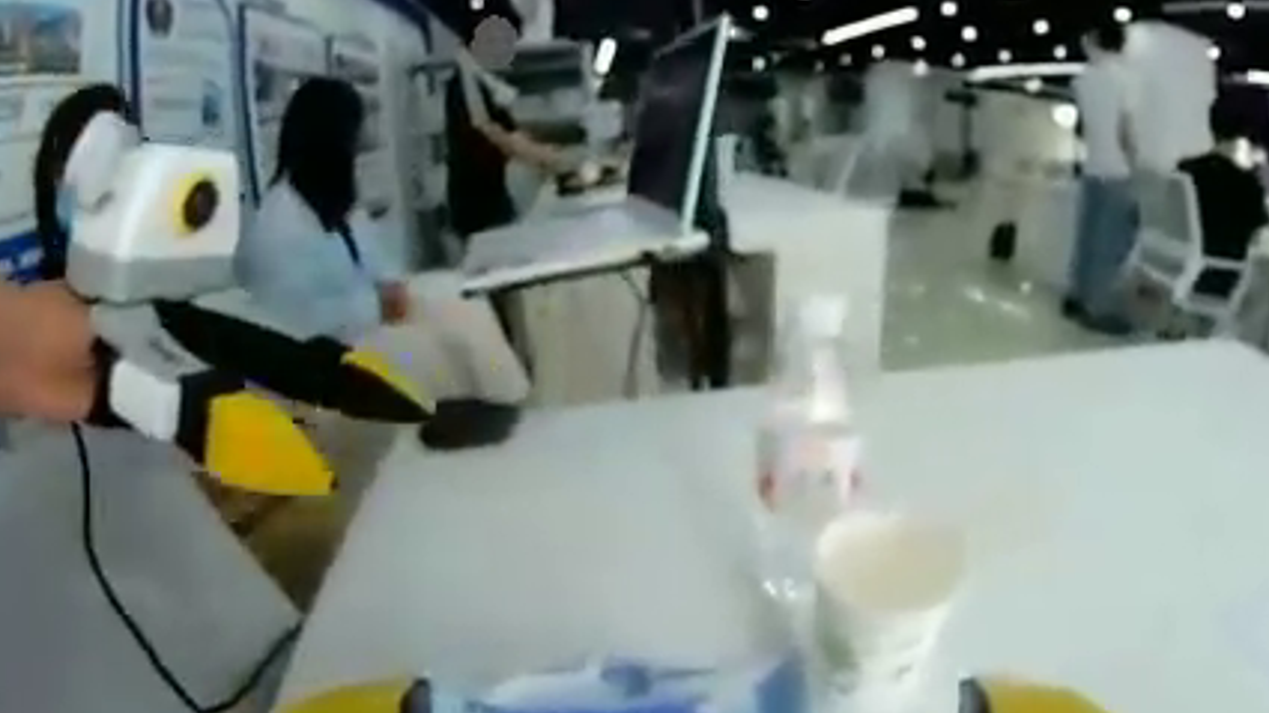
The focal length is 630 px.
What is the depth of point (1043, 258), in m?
4.010
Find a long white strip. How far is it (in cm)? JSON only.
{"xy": [903, 13], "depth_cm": 429.6}
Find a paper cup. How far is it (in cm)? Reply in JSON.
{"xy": [891, 571], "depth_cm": 26.1}
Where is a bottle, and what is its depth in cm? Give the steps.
Location: (810, 440)
Edge pixels: (756, 450), (858, 450)
Span in pixels = 858 - 756 = 102 px
Physical span ~ 5.2 cm
Distance from the camera = focal length * physical span / span in pixels = 630 * 5.2 / 102 = 32.1 cm
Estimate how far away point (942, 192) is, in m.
4.802
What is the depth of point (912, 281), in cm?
390.1
